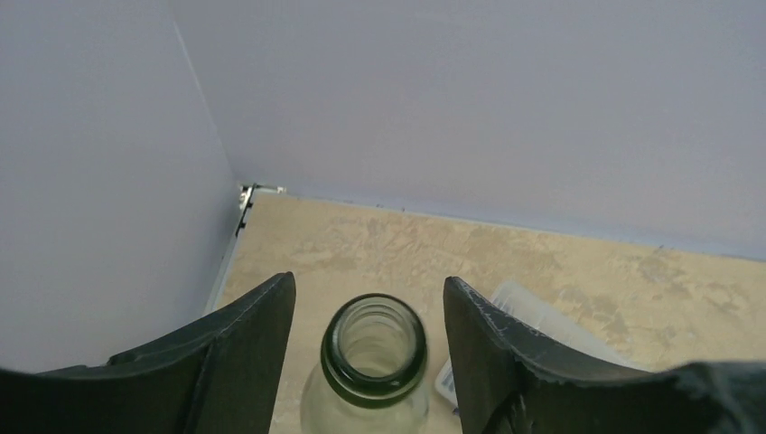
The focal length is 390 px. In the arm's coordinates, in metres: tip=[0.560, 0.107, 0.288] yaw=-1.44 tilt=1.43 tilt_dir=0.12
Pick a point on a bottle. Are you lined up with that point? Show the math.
Bottle: pixel (365, 391)
Spot straight below the gripper: (359, 402)
Error right in the image ≈ -0.001 m
Error up in the image ≈ -0.042 m (measured parallel to the ground, though from here the point appears above the landing spot)
Image right, in the arm's axes = (cos(yaw), sin(yaw)) = (cos(-1.44), sin(-1.44)) = (0.130, -0.991)
Image up, in the arm's axes = (-sin(yaw), cos(yaw)) = (0.991, 0.130)
Move = error right × image right + error up × image up = -0.001 × (0.130, -0.991) + (-0.042) × (0.991, 0.130) = (-0.042, -0.004) m
Goal = tip + move = (0.560, 0.107) + (-0.042, -0.004) = (0.518, 0.103) m
Distance to move = √((-0.042)² + (-0.004)²) = 0.042 m
Lined up (within 0.02 m)? 0.042 ≥ 0.02, so no
